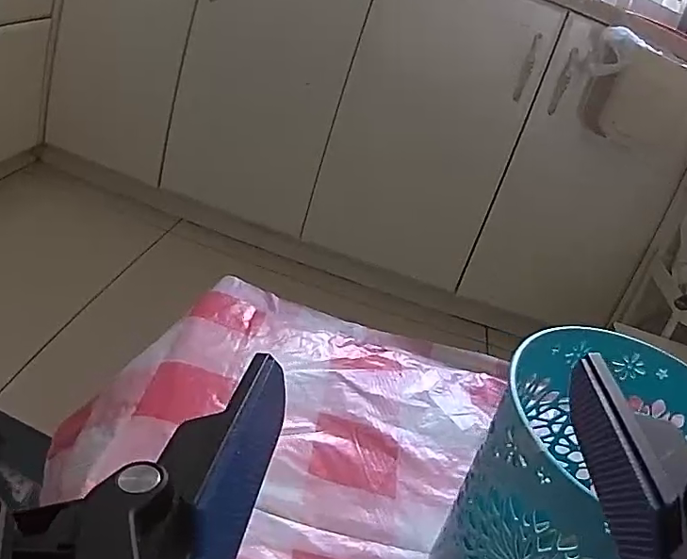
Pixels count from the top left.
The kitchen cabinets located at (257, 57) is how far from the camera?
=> ~1144 mm.
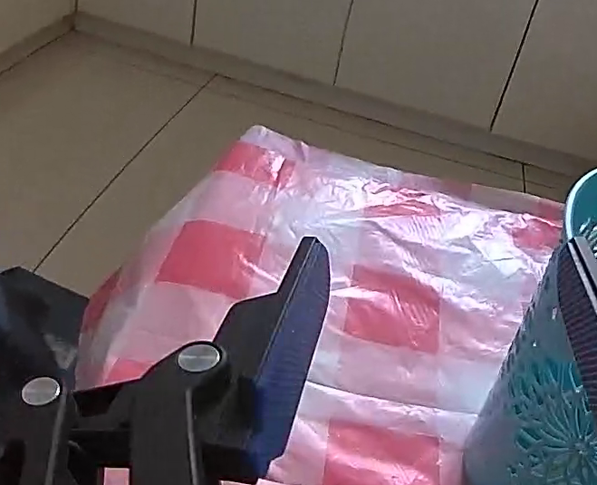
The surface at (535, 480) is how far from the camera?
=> ~199 mm.
